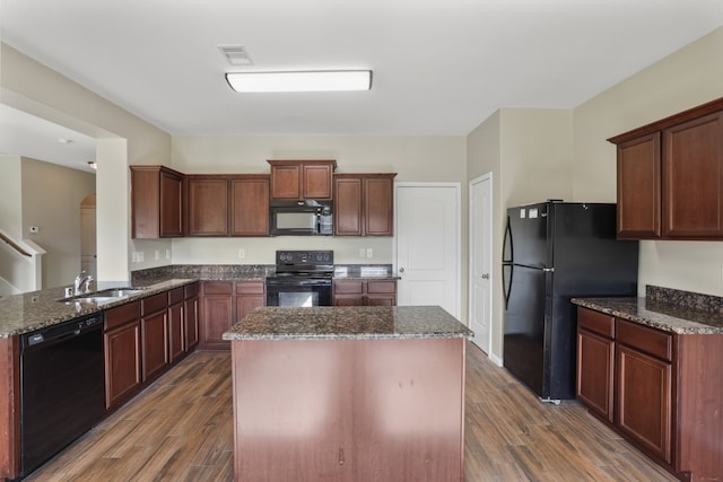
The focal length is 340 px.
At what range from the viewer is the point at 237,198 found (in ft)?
14.1

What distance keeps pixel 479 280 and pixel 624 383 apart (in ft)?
6.55

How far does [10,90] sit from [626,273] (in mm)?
4881

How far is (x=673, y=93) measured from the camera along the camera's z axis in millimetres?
2529

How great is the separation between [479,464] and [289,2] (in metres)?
3.01

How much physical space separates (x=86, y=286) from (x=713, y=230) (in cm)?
458

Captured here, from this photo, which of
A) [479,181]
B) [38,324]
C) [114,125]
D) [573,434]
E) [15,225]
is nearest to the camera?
[38,324]

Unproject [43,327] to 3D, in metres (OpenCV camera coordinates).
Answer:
(-1.89, 0.52, 2.02)

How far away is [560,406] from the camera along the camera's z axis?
284 centimetres

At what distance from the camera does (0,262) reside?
5.57 metres

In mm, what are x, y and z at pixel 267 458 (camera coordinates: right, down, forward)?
(-500, 1157, 1804)

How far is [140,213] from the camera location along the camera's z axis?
12.2 feet

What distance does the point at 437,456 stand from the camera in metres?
1.81

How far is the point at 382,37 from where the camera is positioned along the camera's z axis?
2.30 metres

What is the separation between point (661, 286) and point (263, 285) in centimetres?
376

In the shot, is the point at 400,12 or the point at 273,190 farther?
the point at 273,190

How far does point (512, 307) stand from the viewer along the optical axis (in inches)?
133

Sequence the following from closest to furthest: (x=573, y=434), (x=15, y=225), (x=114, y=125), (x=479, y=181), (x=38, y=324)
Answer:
(x=38, y=324) → (x=573, y=434) → (x=114, y=125) → (x=479, y=181) → (x=15, y=225)

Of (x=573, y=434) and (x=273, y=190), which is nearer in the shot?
(x=573, y=434)

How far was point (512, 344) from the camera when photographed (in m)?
3.40

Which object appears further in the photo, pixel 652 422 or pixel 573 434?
pixel 573 434

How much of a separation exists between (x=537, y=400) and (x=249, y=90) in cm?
367

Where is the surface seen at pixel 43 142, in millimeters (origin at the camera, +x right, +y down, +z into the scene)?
(-4410, -1363, 4715)
